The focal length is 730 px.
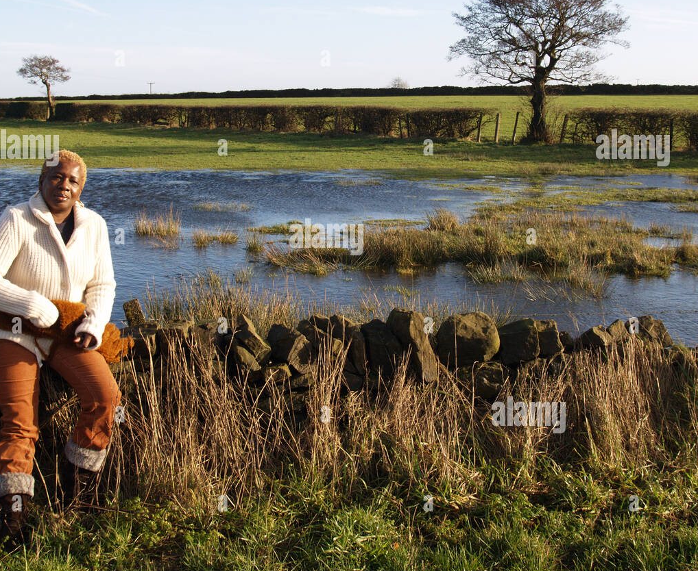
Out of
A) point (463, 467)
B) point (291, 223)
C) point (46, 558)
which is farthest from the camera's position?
point (291, 223)

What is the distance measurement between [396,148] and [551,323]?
28.6m

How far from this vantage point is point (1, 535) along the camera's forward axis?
3770 millimetres

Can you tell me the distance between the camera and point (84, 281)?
13.6 feet

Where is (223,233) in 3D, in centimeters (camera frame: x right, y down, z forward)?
(-239, -98, 1380)

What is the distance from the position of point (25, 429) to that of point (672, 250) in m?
11.1

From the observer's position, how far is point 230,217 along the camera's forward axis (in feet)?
53.4

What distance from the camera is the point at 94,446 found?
4.04 m

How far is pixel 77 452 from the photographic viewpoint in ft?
13.3

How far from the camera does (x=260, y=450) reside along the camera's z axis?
15.6ft

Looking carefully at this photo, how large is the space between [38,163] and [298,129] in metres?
17.0

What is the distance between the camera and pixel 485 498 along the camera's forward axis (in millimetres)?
4353

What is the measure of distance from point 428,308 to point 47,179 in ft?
14.6

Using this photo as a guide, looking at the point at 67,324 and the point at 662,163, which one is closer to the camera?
the point at 67,324

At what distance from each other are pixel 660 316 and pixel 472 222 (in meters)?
6.29

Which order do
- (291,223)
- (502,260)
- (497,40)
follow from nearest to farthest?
(502,260)
(291,223)
(497,40)

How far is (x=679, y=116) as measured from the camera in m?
31.5

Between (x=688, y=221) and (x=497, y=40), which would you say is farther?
(x=497, y=40)

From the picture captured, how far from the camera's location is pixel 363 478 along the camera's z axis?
15.0 ft

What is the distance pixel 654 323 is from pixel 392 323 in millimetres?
2293

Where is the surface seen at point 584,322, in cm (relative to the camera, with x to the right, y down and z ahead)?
(268, 42, 843)

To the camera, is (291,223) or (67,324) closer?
(67,324)

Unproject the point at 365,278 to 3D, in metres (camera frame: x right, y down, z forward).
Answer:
(0.25, -0.10, 10.78)
